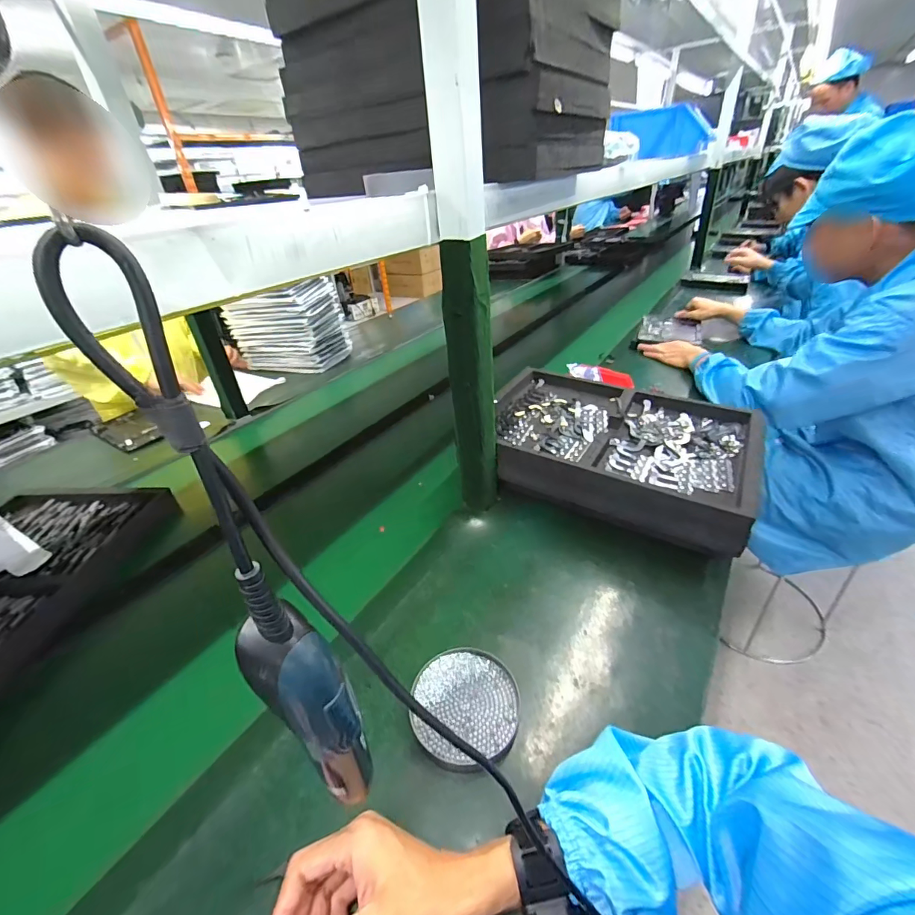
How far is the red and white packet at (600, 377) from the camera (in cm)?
103.8
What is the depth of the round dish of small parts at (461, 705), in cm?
44.7
